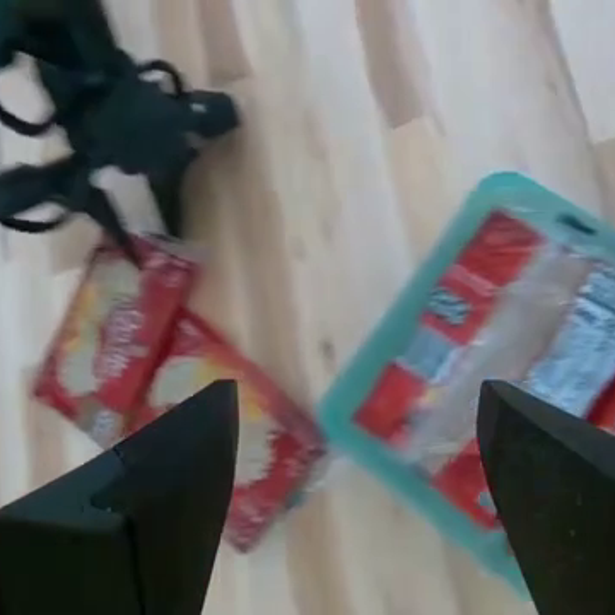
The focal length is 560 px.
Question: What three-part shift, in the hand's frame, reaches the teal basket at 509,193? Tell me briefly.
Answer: It's 10.5 cm to the right, 0.6 cm up and 23.0 cm forward.

